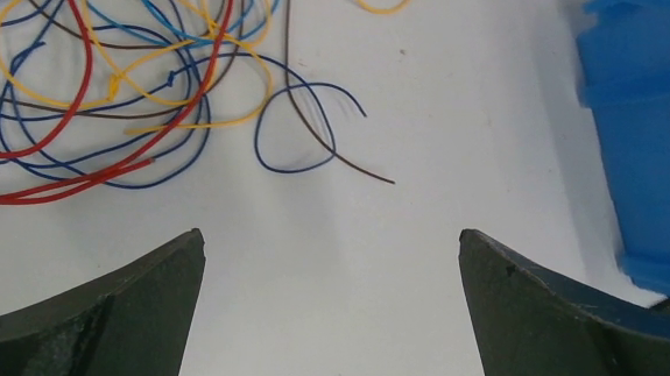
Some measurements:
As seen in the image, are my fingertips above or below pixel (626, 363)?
Above.

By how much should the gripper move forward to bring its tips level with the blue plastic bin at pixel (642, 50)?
Approx. 17.2 cm.

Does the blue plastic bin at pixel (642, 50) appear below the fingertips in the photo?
No.

